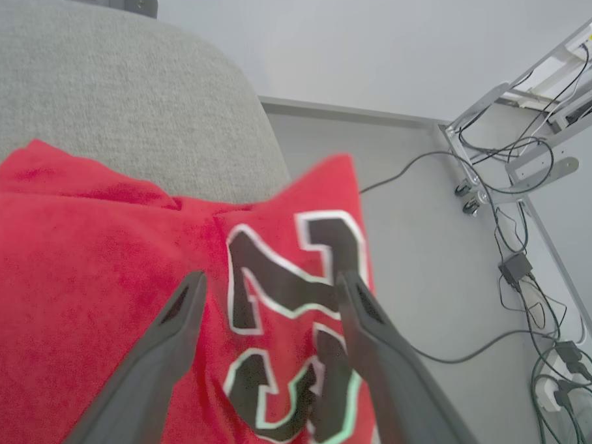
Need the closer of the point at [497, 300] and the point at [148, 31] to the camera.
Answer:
point at [148, 31]
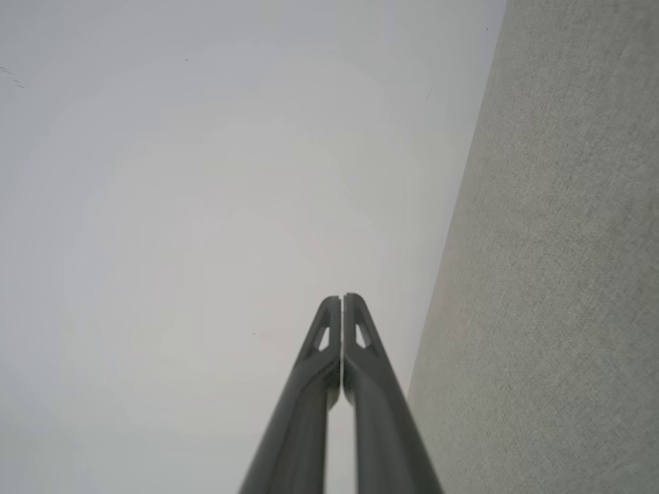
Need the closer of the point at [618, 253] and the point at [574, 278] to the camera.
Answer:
point at [618, 253]
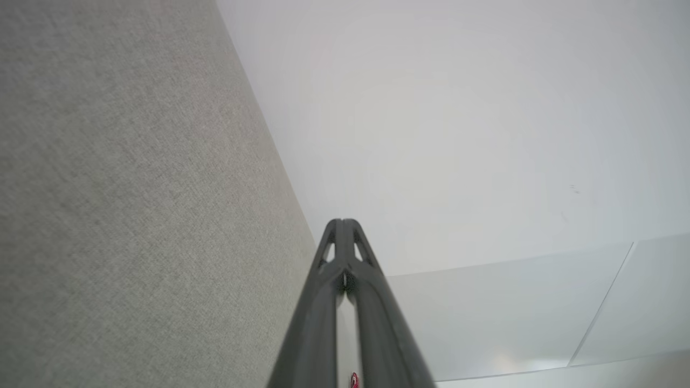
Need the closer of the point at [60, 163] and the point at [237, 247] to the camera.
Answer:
point at [60, 163]
